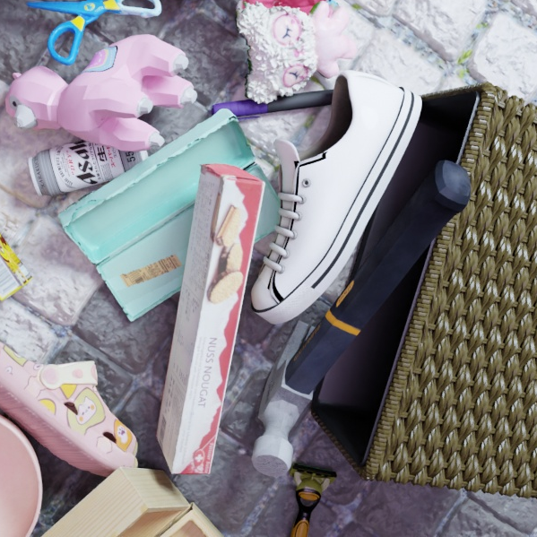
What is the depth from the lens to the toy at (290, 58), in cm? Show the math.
Opposite edges: (248, 52), (356, 52)
Physical size parallel to the image plane ≈ 9.8 cm
Apparent size = 356 − 248 = 108 px
Focal length ≈ 820 px
Distance = focal length × physical size ÷ apparent size = 820 × 9.8 ÷ 108 = 74.4 cm
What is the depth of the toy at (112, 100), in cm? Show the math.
Opposite edges: (6, 112), (186, 55)
Physical size parallel to the image plane ≈ 17.0 cm
Apparent size = √((186 − 6)² + (112 − 55)²) = 189 px
Distance = focal length × physical size ÷ apparent size = 820 × 17.0 ÷ 189 = 73.8 cm
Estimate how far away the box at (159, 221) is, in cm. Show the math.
Opposite edges: (91, 263), (255, 157)
Physical size parallel to the image plane ≈ 18.3 cm
Apparent size = √((255 − 91)² + (263 − 157)²) = 195 px
Distance = focal length × physical size ÷ apparent size = 820 × 18.3 ÷ 195 = 77.0 cm
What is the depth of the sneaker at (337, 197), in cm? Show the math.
Opposite edges: (377, 76), (257, 315)
Physical size parallel to the image plane ≈ 24.2 cm
Apparent size = √((377 − 257)² + (315 − 76)²) = 267 px
Distance = focal length × physical size ÷ apparent size = 820 × 24.2 ÷ 267 = 74.3 cm
